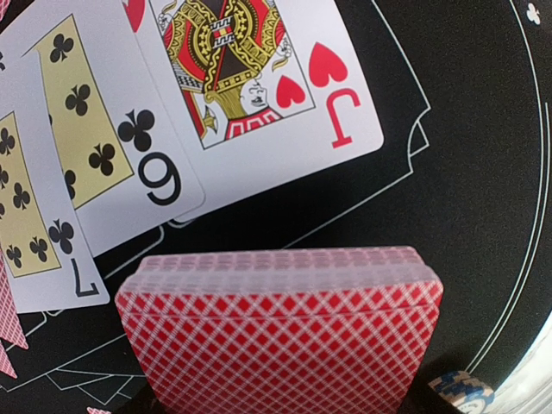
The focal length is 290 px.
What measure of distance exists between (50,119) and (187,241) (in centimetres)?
5.9

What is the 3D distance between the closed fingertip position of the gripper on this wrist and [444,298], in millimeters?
64

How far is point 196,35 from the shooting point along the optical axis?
0.212ft

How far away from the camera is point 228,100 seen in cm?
7.0

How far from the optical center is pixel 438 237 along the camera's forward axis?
0.283 feet

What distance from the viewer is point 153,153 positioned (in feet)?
0.24

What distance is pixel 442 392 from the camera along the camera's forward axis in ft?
0.32

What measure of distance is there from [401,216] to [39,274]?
0.13 metres

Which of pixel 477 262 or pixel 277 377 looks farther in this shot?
pixel 477 262

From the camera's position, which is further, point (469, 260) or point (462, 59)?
point (469, 260)

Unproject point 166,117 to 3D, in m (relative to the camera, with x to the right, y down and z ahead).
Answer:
(-0.031, -0.025, 0.070)

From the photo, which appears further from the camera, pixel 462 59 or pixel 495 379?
pixel 495 379

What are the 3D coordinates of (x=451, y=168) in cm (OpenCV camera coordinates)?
(5.3, -1.4, 8.0)

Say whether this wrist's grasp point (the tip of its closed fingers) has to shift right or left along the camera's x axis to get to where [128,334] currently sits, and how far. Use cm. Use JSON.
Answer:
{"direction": "left", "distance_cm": 3.1}

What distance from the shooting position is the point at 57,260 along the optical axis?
0.08 metres

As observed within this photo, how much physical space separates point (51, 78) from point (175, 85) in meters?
0.04

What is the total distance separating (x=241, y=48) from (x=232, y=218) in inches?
1.81

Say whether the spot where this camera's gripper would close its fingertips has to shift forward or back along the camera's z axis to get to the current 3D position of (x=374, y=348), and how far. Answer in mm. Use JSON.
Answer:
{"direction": "back", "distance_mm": 42}

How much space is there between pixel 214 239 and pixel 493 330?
0.13 meters

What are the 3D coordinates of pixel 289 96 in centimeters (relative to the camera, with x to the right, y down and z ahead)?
(0.2, -3.0, 7.1)

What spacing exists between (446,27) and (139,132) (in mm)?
96

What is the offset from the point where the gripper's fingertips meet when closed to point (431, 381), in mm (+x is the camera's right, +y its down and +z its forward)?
(69, 26, 15)

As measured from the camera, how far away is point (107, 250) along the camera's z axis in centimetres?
7.9

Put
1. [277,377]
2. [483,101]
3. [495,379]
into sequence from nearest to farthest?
[277,377] < [483,101] < [495,379]

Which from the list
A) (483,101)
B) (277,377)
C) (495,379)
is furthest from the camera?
(495,379)

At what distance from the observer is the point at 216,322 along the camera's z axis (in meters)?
0.05

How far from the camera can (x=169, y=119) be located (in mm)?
70
